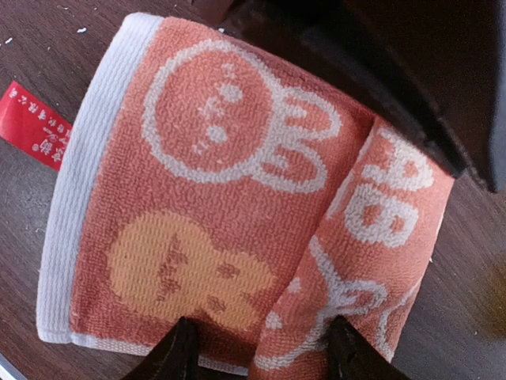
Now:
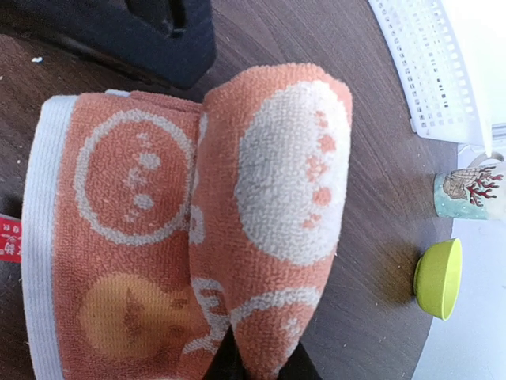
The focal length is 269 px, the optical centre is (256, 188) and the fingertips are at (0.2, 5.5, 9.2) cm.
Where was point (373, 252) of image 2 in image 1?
[478, 264]
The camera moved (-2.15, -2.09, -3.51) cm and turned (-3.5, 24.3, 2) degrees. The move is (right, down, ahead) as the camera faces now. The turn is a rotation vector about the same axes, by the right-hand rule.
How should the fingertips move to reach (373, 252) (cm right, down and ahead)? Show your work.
Match in image 1: (478, 264)
Lens distortion: too large to triangulate
Estimated depth ≈ 23.4 cm
Right of the camera ≈ 11.1 cm
Down from the camera ≈ 6.1 cm
Offset = (right, down, depth) - fingertips = (11.1, 6.1, 23.4) - (0.2, 5.5, 9.2) = (10.9, 0.6, 14.2) cm
Between the fingers? no
